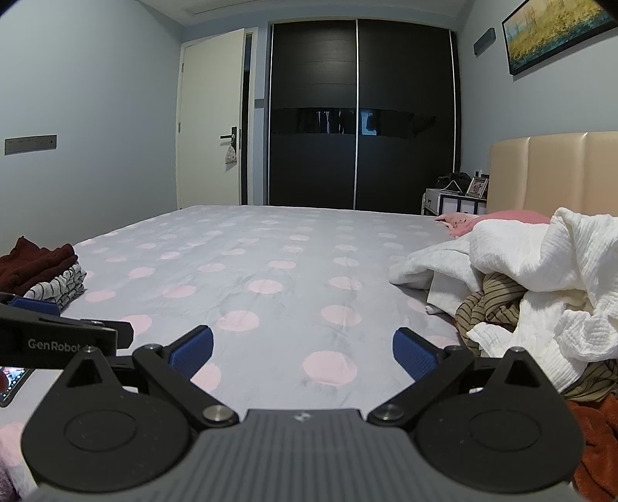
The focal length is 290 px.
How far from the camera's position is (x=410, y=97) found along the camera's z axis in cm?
220.0

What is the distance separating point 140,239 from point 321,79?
7.226 ft

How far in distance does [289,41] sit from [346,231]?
227.0cm

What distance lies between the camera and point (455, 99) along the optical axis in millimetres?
2119

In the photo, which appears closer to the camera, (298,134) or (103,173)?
(103,173)

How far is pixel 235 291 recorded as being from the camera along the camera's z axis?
58.8cm

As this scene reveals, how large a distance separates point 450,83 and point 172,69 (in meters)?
2.694

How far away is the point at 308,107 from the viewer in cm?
239.3

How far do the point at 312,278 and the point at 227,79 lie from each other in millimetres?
2475

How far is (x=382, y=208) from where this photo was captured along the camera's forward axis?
2544mm

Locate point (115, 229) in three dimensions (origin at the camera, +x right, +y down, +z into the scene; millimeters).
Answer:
(-1504, -249, 1934)

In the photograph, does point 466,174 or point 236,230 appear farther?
point 466,174

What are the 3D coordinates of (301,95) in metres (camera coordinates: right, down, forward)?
(-0.030, -1.524, 2.363)

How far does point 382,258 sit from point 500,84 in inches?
66.19

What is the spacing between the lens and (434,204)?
6.054ft

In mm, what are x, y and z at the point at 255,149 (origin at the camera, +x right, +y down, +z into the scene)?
(-462, -1026, 2518)

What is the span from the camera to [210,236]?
1.011 m

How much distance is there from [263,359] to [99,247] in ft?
2.841

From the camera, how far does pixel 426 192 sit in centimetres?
211.2

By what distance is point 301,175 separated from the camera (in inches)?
102.43

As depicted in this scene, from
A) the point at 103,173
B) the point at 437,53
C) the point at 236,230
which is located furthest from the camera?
the point at 437,53

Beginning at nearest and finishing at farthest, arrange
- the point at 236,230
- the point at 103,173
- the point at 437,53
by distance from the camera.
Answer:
the point at 236,230 → the point at 103,173 → the point at 437,53

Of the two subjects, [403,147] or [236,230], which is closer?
[236,230]
